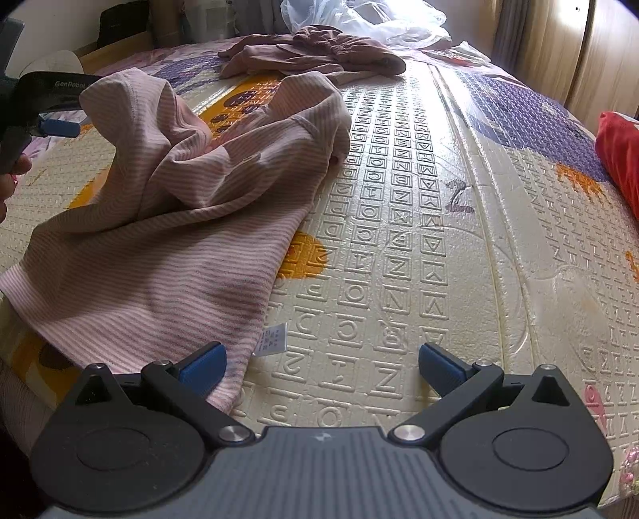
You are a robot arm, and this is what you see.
So which is further, the spot at pixel (x=340, y=470) or the spot at pixel (x=179, y=338)?
The spot at pixel (x=179, y=338)
Based on this photo, what's the distance between the spot at pixel (x=245, y=177) and the spot at pixel (x=533, y=70)? [m]
1.818 metres
The spot at pixel (x=550, y=317) vs the spot at pixel (x=557, y=265): is the first one nearer the camera?
Yes
Say the depth of the spot at pixel (x=245, y=177). [m]
0.206 metres
From the camera, how far is the spot at pixel (x=193, y=199)? [m]
0.202 metres
Roughly how far is the spot at pixel (x=179, y=338) from the spot at pixel (x=550, y=317) in the actual scene? [m]
0.238 metres
